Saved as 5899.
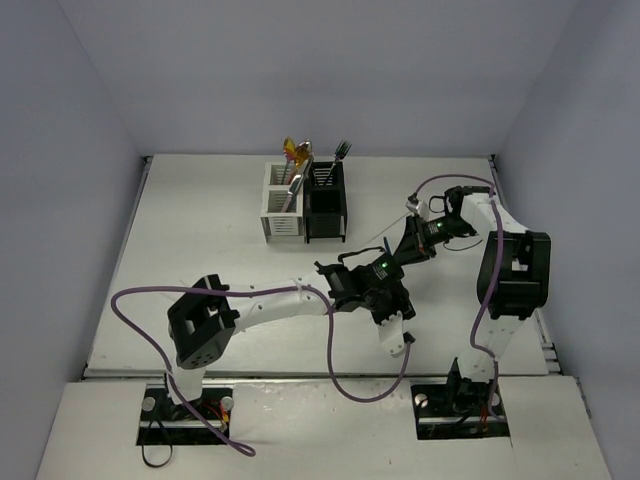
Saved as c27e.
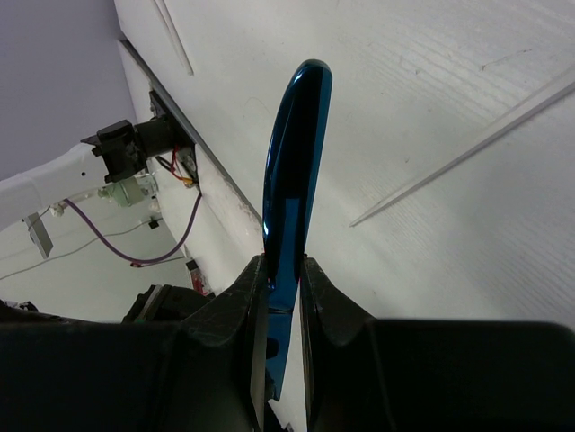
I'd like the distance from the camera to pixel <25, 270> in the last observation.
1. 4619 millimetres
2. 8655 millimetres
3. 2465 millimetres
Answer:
3
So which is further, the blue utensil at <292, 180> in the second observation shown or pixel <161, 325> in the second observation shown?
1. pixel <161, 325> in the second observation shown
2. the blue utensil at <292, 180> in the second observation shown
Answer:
2
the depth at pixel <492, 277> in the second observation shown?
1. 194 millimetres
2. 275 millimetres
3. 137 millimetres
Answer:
1
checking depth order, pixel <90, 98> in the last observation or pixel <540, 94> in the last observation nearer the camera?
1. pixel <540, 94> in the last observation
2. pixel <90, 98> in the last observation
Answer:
1
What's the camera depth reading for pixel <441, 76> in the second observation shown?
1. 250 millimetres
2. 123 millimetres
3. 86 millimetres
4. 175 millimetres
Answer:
4
